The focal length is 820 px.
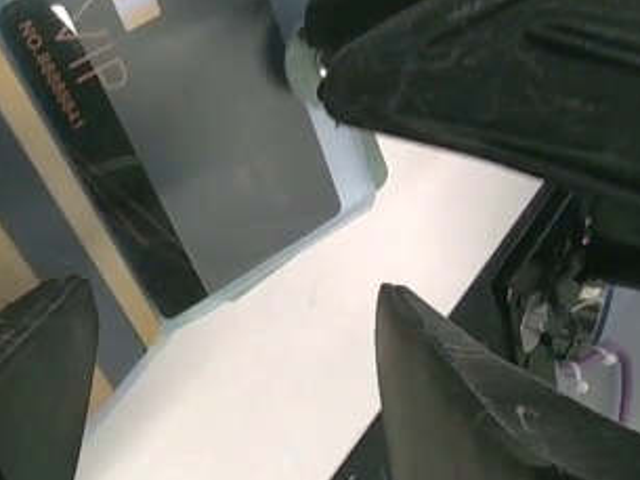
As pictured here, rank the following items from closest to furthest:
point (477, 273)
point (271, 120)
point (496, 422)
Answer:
point (496, 422)
point (271, 120)
point (477, 273)

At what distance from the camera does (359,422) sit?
0.31 meters

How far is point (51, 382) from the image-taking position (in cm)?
11.8

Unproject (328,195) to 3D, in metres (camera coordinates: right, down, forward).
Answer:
(0.002, -0.011, 0.212)

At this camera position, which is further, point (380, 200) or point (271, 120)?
point (380, 200)

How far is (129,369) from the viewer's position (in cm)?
19.3

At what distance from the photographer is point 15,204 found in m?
0.16

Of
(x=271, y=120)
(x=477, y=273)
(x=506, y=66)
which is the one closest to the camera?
(x=506, y=66)

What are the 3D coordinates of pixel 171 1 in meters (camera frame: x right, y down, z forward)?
(-0.032, -0.051, 0.170)

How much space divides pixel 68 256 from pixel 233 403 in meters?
0.09

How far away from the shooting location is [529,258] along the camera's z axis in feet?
1.29

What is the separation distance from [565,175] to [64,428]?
3.68 inches

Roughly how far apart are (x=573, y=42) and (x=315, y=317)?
15.4cm

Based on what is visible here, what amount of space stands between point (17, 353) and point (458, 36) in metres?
0.08

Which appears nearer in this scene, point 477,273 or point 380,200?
point 380,200

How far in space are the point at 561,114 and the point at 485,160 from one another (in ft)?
0.05

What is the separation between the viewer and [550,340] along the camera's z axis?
0.45m

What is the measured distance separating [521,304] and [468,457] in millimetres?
324

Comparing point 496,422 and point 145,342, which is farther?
point 145,342

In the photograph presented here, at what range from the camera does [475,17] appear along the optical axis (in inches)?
5.24

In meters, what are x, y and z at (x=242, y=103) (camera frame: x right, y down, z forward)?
(-0.018, -0.032, 0.188)

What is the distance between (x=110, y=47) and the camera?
16.5cm

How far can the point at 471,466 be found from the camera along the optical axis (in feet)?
0.28
